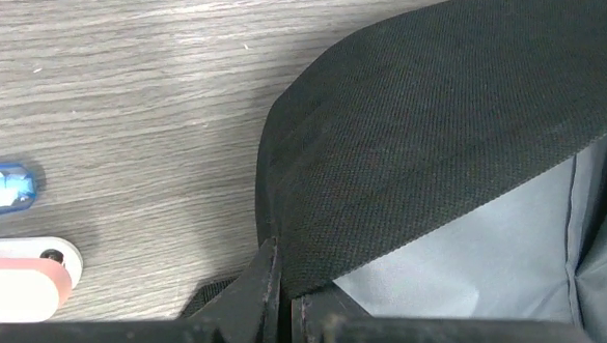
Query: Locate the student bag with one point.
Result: [433, 132]
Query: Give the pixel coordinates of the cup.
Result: not in frame
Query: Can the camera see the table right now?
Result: yes
